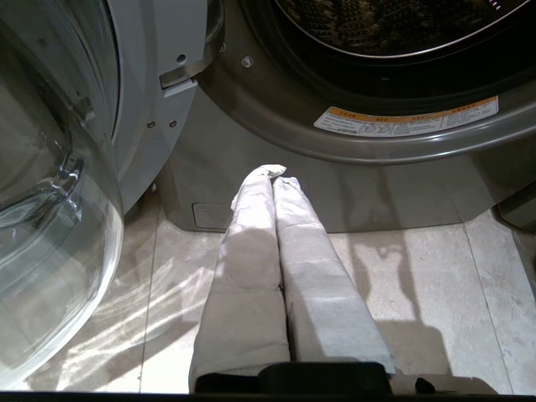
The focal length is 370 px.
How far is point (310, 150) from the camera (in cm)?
49.8
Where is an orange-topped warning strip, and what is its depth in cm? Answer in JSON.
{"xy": [406, 121], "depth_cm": 49.4}
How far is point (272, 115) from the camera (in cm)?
47.1
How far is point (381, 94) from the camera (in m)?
0.463
